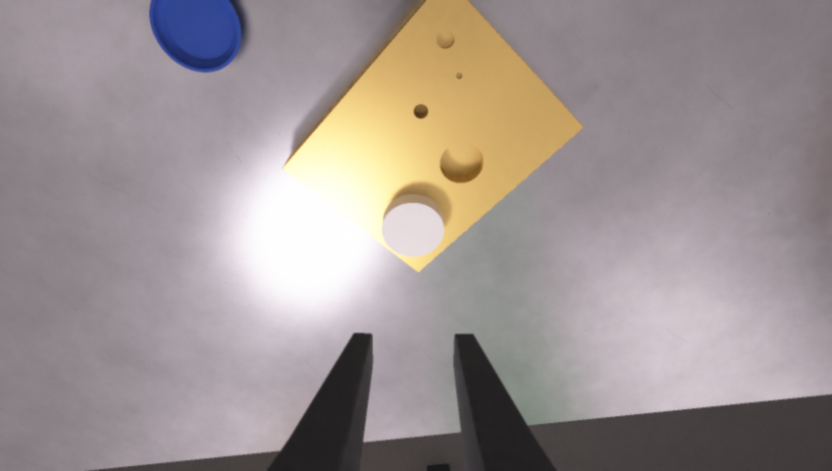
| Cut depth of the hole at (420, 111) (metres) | 0.015 |
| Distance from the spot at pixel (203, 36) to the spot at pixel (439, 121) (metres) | 0.182 |
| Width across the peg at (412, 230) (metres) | 0.050 |
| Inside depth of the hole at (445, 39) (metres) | 0.006 |
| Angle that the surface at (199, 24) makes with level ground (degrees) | 0 |
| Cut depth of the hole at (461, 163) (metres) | 0.014 |
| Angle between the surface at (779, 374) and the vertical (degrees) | 90 |
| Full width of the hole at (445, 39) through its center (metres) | 0.012 |
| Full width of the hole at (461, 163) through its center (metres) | 0.034 |
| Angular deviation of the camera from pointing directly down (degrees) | 31 |
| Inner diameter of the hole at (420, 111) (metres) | 0.011 |
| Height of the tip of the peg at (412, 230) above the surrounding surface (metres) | 0.015 |
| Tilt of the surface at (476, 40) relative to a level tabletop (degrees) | 0 |
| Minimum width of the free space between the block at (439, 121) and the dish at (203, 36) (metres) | 0.074 |
